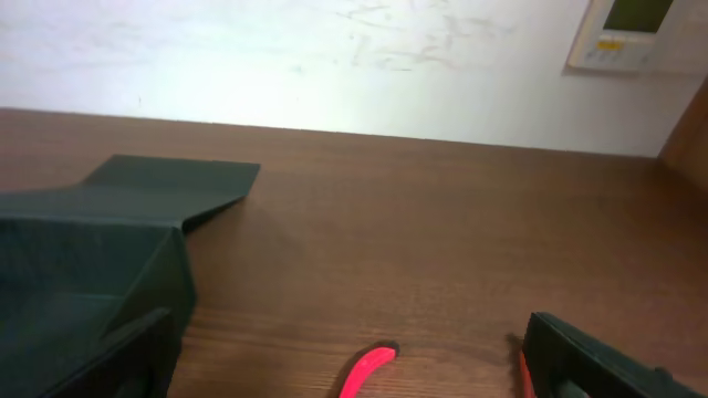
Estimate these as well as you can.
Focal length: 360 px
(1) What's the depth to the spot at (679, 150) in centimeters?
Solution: 58.6 cm
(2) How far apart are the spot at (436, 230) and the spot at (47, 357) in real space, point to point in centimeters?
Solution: 35.9 cm
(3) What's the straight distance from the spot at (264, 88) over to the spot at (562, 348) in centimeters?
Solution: 58.2 cm
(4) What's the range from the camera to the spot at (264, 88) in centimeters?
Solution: 58.7 cm
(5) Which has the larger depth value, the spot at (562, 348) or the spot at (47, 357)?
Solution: The spot at (47, 357)
